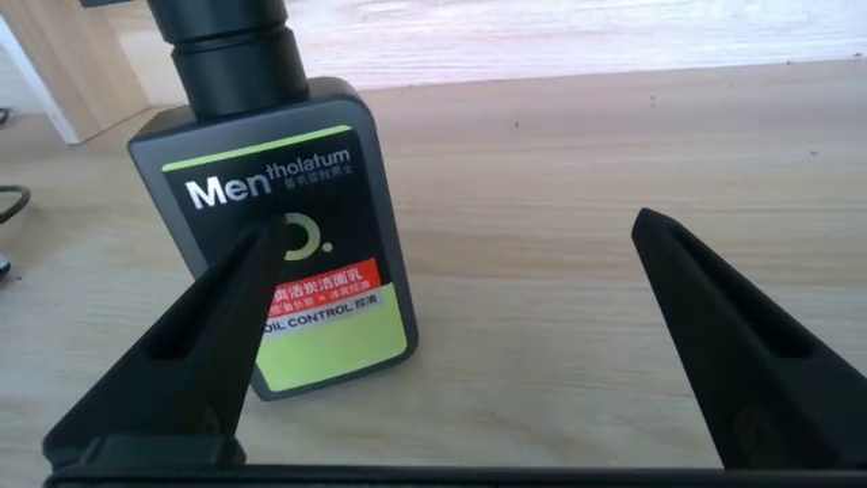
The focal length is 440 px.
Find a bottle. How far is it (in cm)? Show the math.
Location: (266, 149)
Edge pixels: (171, 232), (375, 130)
Apparent span = sqrt((375 - 171)^2 + (232 - 130)^2) = 228 px
True span: about 6.5 cm
Distance from the camera = focal length * true span / apparent span = 440 * 6.5 / 228 = 12.5 cm
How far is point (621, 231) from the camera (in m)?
0.227
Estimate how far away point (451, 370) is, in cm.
17.1
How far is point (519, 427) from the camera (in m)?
0.149
